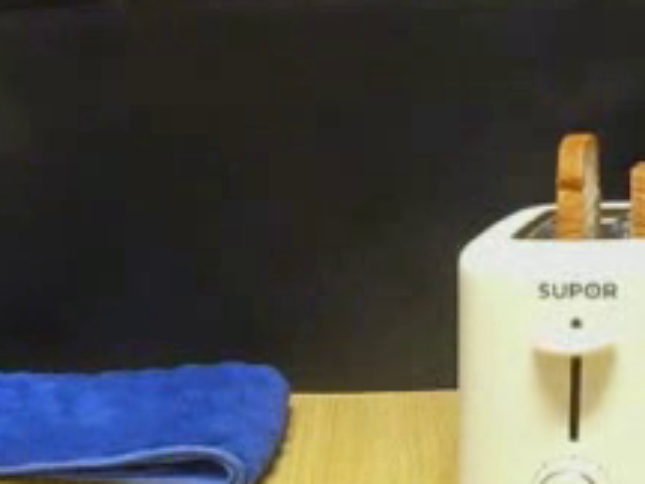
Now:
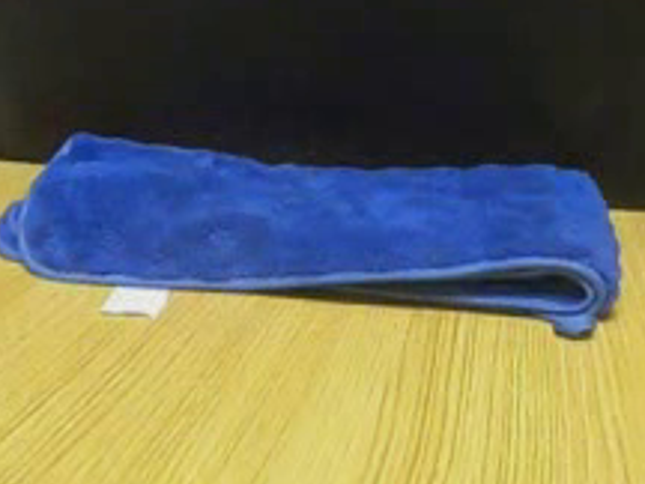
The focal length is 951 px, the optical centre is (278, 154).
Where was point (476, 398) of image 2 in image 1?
out of view
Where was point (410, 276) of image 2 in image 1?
[86, 463]
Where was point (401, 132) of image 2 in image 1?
[111, 338]
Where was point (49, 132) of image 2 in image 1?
out of view
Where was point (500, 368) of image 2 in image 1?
out of view
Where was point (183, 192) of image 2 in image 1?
out of view
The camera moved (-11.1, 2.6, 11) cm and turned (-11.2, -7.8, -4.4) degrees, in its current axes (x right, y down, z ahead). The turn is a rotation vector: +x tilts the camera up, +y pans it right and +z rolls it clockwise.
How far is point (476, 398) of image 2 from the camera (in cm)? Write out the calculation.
Match in image 1: out of view, so can't triangulate
Estimated depth ≈ 35.8 cm
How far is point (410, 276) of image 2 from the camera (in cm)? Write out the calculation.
Match in image 1: (86, 463)
Lens distortion: too large to triangulate
Estimated depth ≈ 45.3 cm
